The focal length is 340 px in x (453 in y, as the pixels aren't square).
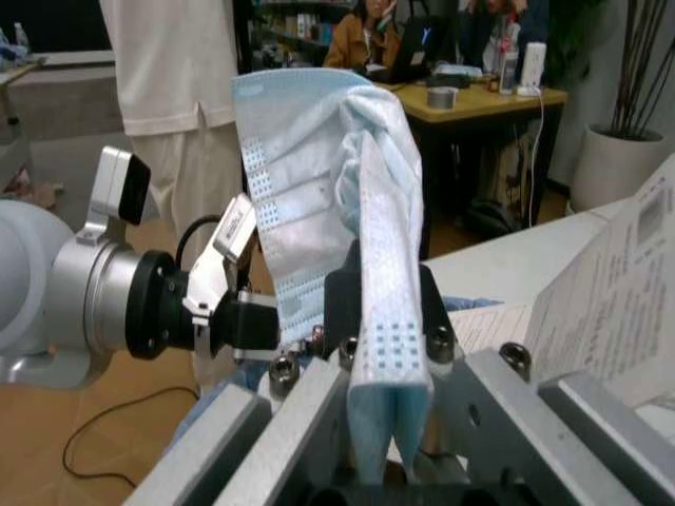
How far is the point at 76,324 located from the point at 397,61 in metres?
1.700

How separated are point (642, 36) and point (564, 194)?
923 mm

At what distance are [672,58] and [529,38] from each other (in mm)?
748

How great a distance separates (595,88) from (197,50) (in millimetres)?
2685

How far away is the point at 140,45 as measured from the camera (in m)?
0.707

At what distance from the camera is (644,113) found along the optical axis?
1.992m

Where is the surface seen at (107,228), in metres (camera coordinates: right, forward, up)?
(-0.202, 0.306, 0.019)

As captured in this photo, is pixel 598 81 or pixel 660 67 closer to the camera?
pixel 660 67

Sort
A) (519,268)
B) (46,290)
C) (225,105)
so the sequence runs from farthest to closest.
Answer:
(225,105)
(519,268)
(46,290)

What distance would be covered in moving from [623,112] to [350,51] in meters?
1.653

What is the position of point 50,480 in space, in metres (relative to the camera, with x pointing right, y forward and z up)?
(-0.935, 1.133, -0.558)

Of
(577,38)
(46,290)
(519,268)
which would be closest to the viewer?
(46,290)

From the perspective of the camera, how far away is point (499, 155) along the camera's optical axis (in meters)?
2.230

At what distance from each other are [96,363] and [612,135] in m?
2.667

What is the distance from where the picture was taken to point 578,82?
2.420 meters

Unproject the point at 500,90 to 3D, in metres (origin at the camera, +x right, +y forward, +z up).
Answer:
(0.766, 1.553, 0.567)

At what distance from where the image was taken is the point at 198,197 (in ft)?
2.687

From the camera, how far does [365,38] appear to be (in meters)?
2.160

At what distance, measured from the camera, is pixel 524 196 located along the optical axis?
93.11 inches

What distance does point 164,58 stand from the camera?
715mm

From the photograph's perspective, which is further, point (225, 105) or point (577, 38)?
point (577, 38)

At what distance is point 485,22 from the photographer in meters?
1.945

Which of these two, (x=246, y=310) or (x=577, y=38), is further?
(x=577, y=38)
